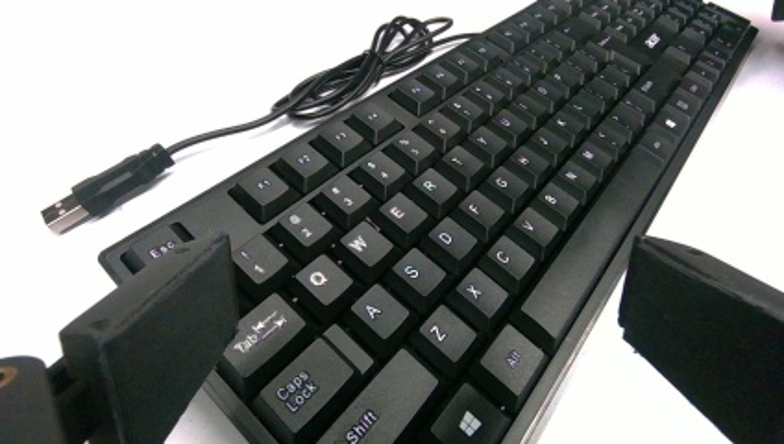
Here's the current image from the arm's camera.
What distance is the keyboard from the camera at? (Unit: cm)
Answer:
15 centimeters
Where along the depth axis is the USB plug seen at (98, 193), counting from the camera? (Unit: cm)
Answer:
14 centimeters
